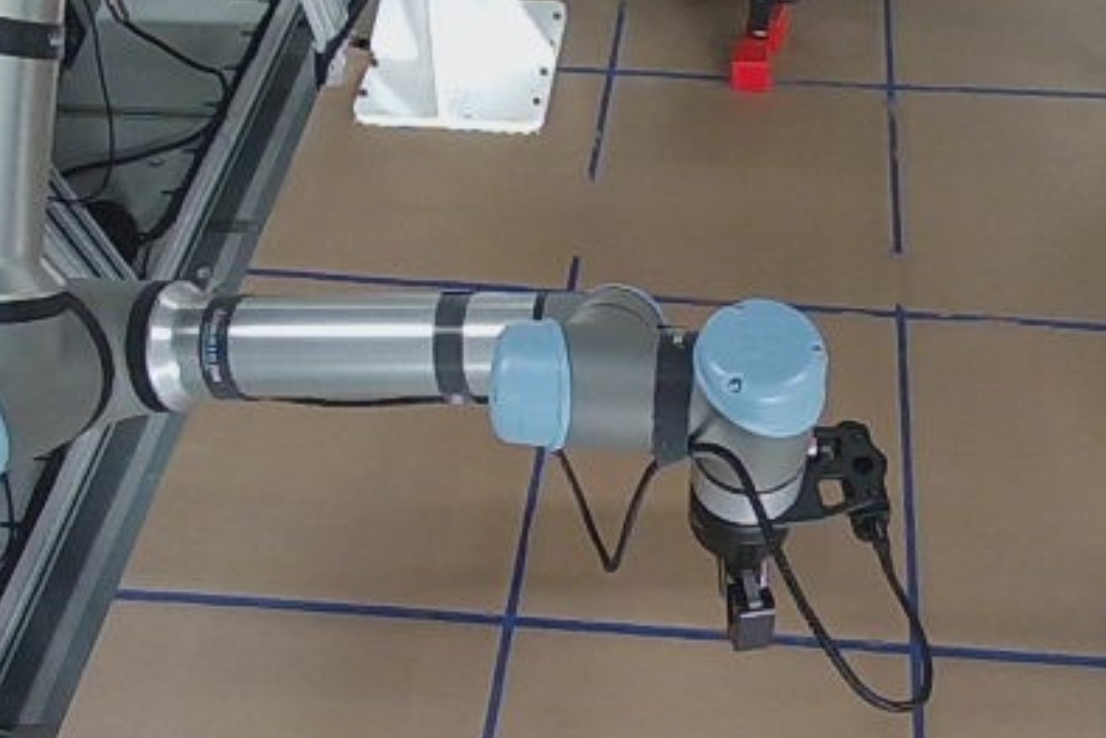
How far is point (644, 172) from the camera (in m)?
1.370
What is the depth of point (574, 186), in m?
1.352
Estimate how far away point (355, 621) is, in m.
1.025
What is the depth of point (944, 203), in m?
1.342
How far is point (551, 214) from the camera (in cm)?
132.6
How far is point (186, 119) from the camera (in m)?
2.451
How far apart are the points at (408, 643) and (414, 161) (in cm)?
65.9
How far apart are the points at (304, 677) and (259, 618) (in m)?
0.083
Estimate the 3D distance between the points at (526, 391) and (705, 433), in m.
0.105
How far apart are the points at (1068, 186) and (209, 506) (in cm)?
109.9
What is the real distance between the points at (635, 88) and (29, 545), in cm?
137.9
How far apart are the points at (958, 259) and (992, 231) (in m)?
0.067
